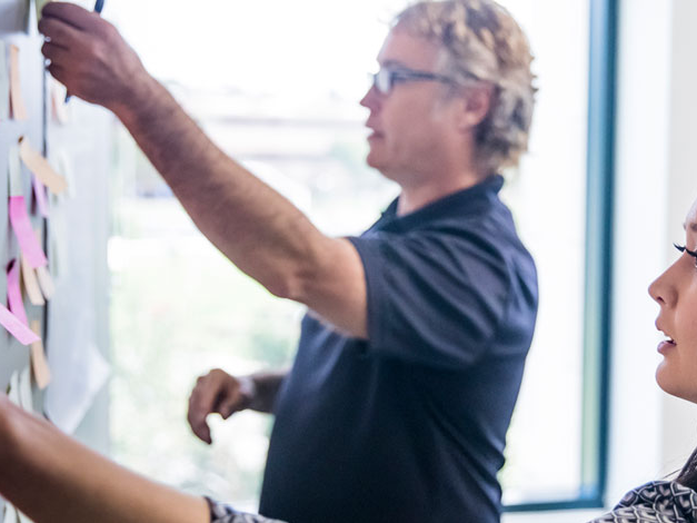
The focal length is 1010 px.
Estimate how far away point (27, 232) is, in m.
1.129
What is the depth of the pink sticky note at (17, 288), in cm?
108.2
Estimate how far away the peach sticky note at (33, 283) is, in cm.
116.0
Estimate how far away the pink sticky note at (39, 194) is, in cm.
124.2
